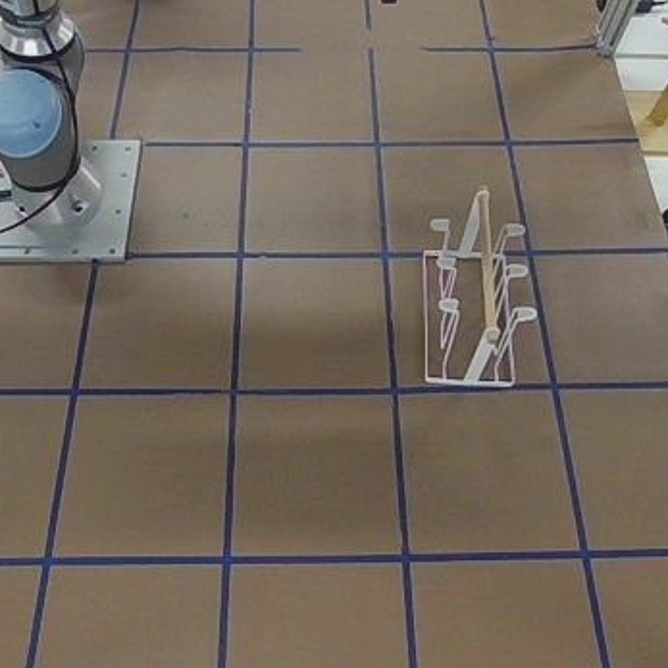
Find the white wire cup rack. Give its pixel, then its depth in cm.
(470, 320), 111.4 cm
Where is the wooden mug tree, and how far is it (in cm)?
(667, 120), 140.0 cm
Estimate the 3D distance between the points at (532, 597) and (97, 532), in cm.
58.2
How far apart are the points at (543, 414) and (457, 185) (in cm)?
42.8
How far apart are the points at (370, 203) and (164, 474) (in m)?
0.560
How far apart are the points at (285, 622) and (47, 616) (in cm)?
30.6
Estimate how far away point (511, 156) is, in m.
1.276
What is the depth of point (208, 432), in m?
1.031
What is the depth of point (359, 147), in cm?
129.3
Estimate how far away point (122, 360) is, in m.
1.088
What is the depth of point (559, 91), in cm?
135.3
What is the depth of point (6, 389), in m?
1.062
